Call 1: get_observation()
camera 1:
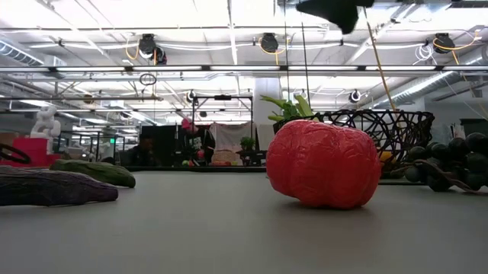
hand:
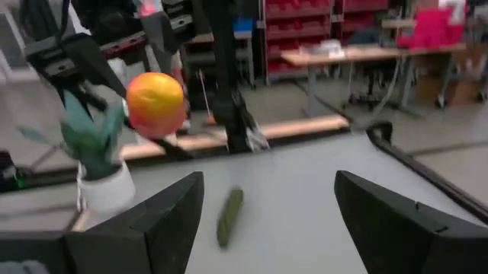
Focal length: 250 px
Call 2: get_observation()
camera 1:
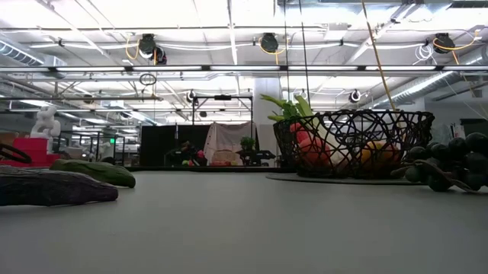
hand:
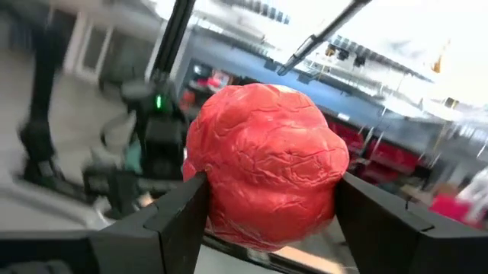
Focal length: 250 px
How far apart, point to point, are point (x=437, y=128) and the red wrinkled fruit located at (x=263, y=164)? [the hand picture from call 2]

5.233 m

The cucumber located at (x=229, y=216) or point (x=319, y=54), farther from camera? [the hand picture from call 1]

Point (x=319, y=54)

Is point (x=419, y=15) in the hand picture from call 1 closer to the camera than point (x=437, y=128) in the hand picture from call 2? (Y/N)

Y

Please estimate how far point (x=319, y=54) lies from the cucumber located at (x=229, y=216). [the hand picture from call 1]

2.440 m

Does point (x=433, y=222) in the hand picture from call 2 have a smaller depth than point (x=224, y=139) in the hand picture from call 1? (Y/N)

Y

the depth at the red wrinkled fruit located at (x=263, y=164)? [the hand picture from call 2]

0.092 m

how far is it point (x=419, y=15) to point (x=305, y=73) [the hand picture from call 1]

2.045 m

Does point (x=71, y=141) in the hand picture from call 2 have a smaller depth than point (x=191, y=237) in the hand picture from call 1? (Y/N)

N

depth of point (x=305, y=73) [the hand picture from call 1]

4.320 m

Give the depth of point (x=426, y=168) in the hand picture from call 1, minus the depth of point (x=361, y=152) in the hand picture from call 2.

-3.661 m

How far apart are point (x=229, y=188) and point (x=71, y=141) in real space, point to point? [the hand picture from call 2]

3.370 m

